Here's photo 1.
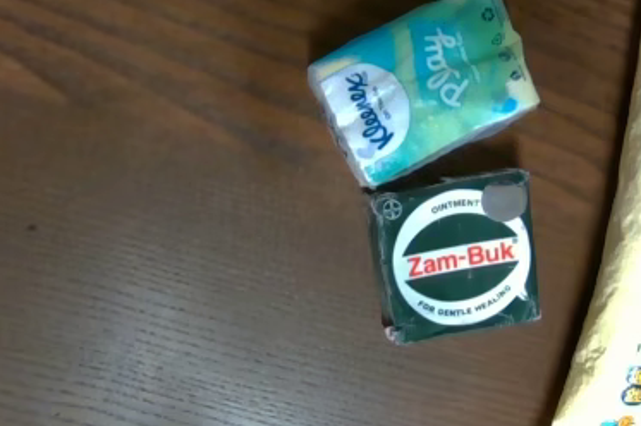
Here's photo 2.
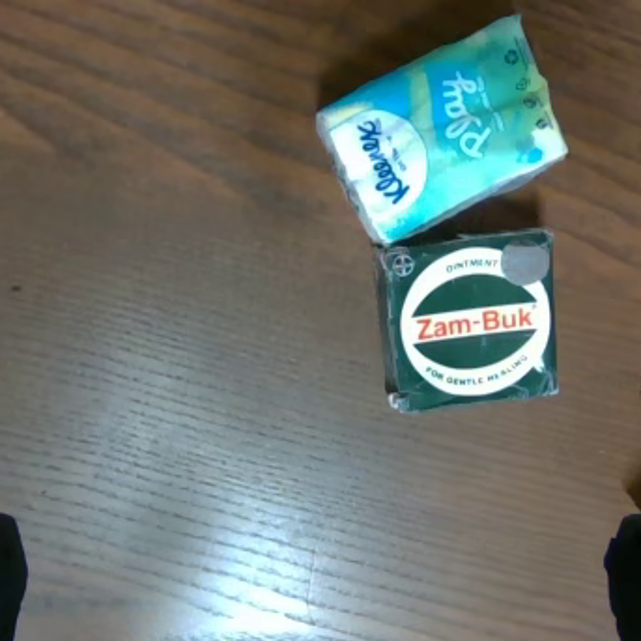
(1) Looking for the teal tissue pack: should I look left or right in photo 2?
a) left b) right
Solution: b
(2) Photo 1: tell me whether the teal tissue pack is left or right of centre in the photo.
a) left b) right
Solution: b
